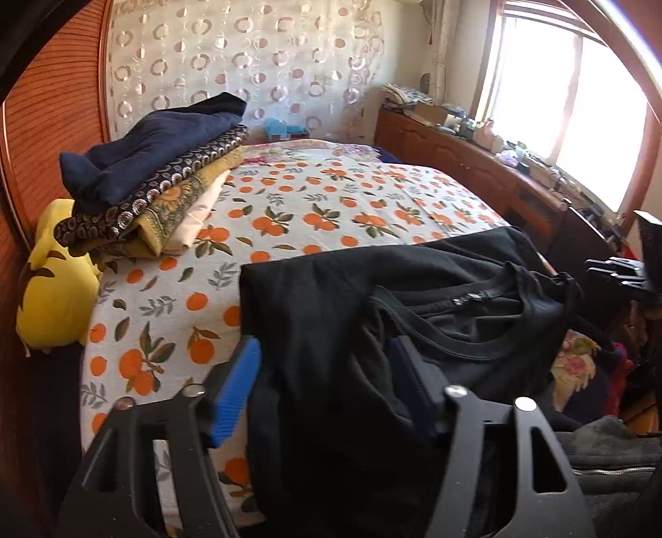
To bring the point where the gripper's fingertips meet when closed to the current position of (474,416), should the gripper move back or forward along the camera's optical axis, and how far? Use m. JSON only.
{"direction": "back", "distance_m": 0.074}

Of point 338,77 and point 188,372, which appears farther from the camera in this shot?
point 338,77

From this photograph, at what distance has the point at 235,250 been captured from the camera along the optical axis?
26.0cm

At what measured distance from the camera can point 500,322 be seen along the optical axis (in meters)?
0.202

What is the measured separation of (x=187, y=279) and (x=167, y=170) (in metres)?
0.122

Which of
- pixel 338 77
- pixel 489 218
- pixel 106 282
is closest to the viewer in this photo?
pixel 106 282

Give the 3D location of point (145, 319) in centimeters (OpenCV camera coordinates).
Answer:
(-15.8, 3.7, 18.4)

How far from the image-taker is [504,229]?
1.180 feet

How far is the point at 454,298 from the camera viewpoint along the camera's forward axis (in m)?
0.219

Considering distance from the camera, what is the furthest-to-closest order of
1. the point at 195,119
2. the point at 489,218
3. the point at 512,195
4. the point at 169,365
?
the point at 512,195 > the point at 489,218 > the point at 195,119 > the point at 169,365

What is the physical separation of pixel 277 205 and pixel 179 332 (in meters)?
0.205

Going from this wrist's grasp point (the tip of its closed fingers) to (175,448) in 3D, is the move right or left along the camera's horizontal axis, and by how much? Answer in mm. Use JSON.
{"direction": "left", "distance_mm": 40}

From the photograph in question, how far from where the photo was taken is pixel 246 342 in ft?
0.356

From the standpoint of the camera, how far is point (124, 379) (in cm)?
14.0

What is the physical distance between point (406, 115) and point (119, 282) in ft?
7.284

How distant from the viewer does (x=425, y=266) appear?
0.235m

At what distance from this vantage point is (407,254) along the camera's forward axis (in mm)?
239

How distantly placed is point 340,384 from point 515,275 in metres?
0.251

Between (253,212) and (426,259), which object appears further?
(253,212)

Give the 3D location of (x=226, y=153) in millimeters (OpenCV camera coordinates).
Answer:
(-139, -178, 316)

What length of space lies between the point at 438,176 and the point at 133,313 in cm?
62.1

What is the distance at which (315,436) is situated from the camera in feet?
0.438

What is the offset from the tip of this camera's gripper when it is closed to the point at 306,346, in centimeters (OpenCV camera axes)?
(-1.2, 1.2, 4.1)

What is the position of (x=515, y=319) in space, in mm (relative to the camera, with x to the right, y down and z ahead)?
(188, 41, 198)

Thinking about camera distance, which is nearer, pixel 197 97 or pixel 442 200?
pixel 442 200

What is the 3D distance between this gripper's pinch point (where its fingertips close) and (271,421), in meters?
0.064

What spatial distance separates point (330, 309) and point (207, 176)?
230 millimetres
